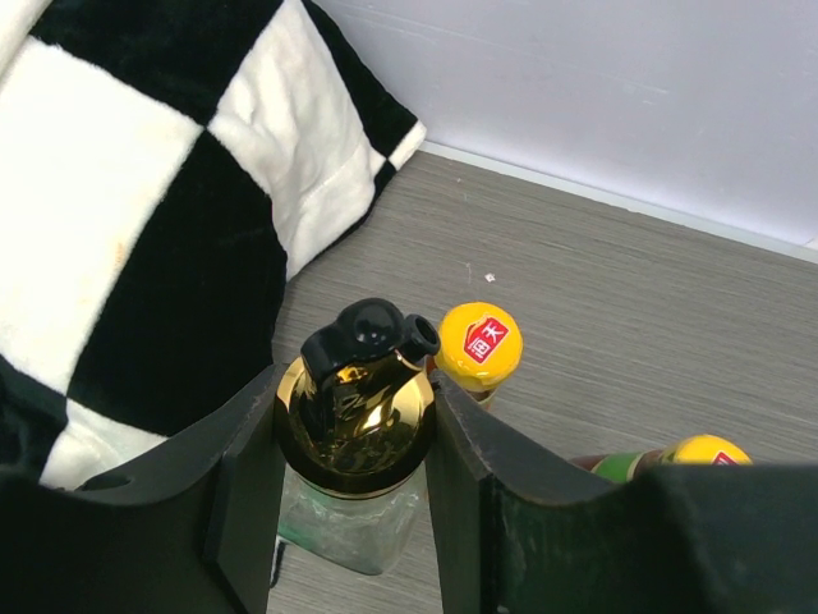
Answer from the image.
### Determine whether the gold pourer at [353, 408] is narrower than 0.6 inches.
no

